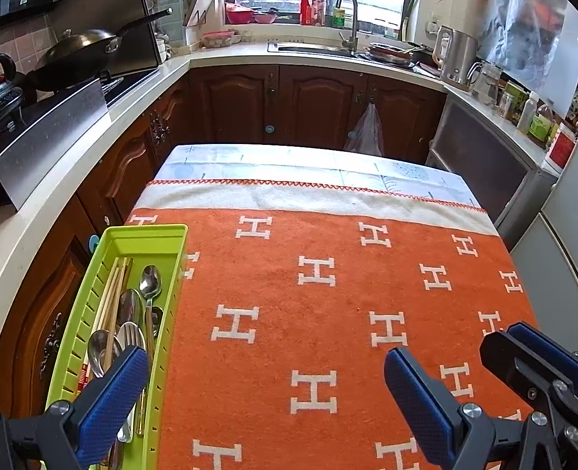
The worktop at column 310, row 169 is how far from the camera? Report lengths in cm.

Approximately 51.4 cm.

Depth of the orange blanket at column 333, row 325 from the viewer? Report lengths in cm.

Depth: 29.6 cm.

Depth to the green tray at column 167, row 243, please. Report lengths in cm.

About 33.4 cm from the camera.

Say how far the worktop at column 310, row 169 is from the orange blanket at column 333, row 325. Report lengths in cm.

Roughly 31.0 cm.

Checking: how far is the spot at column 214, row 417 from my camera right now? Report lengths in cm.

21.5 cm from the camera.

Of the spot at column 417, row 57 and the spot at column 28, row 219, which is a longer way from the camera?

That's the spot at column 417, row 57.

